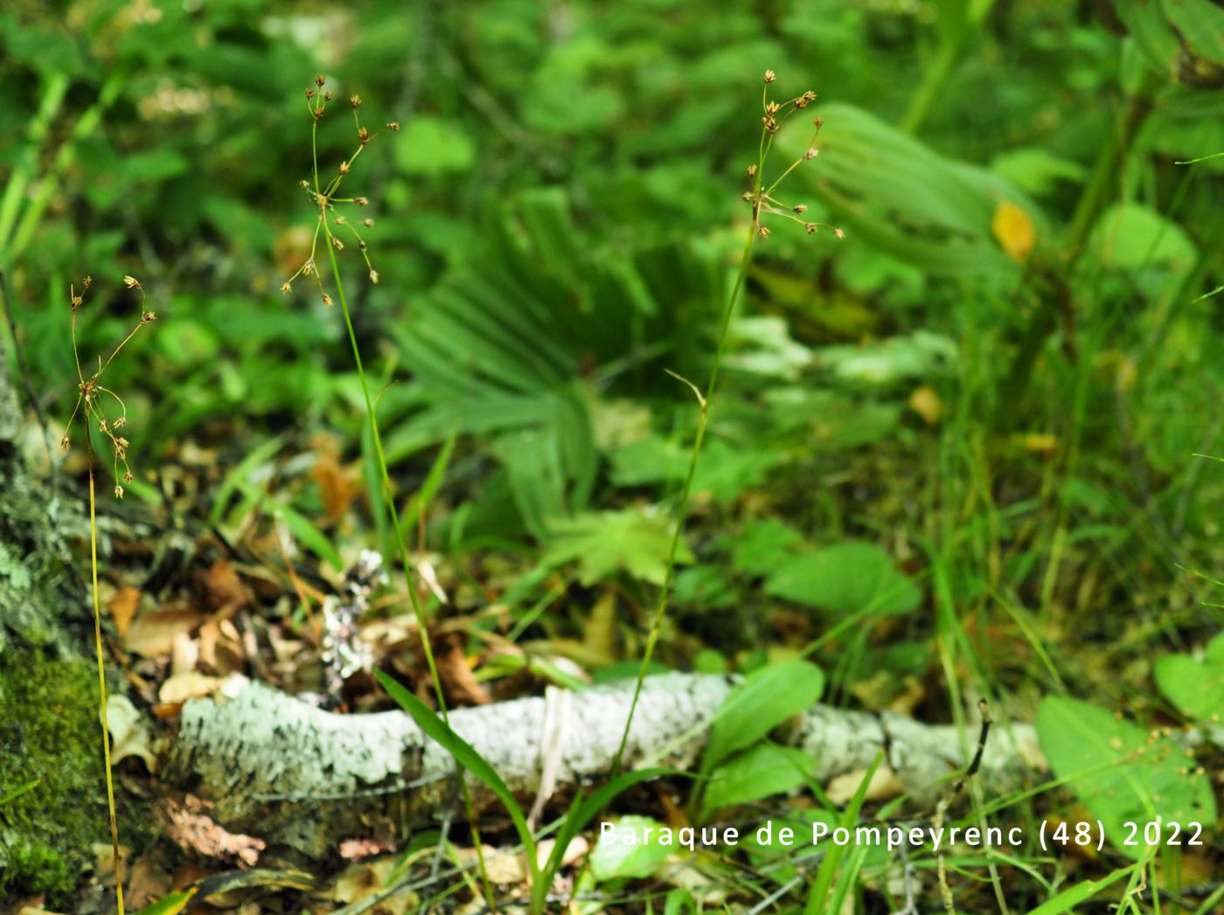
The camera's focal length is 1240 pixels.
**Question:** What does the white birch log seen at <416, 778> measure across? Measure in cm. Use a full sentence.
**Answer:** A grasp on the white birch log seen at <416, 778> requires a jaw opening of about 4 cm.

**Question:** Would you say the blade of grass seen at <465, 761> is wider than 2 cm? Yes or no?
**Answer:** no

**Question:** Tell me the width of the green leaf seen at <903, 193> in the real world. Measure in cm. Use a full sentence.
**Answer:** The green leaf seen at <903, 193> has a width of 7 cm.

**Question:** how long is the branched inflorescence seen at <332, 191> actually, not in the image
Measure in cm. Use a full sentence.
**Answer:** The estimate for the length of the branched inflorescence seen at <332, 191> is 8 cm.

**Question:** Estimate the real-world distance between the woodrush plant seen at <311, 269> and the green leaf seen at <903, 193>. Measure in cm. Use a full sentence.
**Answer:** The distance from the woodrush plant seen at <311, 269> to the green leaf seen at <903, 193> is 40 cm.

